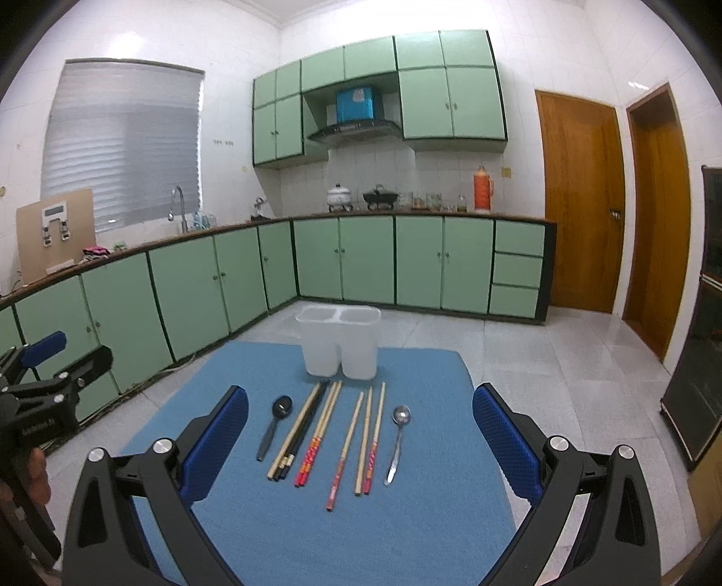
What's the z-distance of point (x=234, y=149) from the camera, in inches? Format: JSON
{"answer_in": 84.0}
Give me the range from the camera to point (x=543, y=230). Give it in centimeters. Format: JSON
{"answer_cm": 155.7}
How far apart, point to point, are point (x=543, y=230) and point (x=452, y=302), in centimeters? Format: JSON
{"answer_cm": 88.4}
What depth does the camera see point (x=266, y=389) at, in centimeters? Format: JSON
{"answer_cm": 49.3}
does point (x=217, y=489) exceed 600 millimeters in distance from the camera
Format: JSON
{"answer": false}
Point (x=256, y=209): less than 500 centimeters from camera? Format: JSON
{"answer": true}
